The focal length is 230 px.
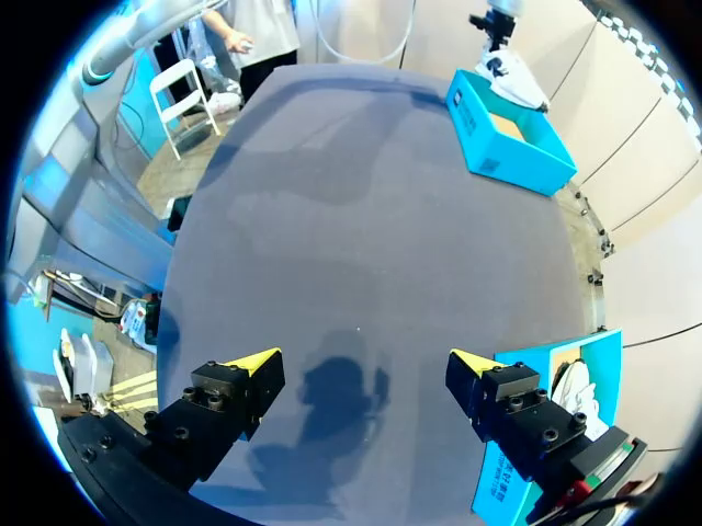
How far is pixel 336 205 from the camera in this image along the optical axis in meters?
0.417

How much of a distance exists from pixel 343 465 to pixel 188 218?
1.858 feet

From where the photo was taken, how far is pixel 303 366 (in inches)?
12.78

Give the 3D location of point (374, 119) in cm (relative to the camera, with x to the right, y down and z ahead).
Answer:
(2.1, -39.2, 51.4)

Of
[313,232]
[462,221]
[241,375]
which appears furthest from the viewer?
[462,221]

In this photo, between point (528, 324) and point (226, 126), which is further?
point (226, 126)

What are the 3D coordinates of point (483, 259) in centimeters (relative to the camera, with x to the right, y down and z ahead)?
(22.7, -2.0, 40.9)

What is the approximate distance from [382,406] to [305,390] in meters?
0.121

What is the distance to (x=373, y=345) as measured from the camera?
1.131ft

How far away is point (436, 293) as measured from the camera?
0.380m

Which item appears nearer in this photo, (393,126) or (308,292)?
(308,292)

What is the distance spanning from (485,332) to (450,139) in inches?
19.03

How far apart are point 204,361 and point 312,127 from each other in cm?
56.5

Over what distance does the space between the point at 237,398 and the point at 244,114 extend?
2.450 ft

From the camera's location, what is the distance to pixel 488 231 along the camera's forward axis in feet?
1.415

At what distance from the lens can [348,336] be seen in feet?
1.135

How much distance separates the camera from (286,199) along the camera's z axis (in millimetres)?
414

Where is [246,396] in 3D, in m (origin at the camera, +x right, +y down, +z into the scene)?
(-0.044, 0.046, 0.067)

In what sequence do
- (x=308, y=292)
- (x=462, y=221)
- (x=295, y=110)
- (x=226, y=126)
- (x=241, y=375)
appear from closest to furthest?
(x=241, y=375)
(x=308, y=292)
(x=462, y=221)
(x=295, y=110)
(x=226, y=126)

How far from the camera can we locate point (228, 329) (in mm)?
329

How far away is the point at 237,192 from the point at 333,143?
0.797ft

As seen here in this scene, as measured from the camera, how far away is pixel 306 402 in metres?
0.306
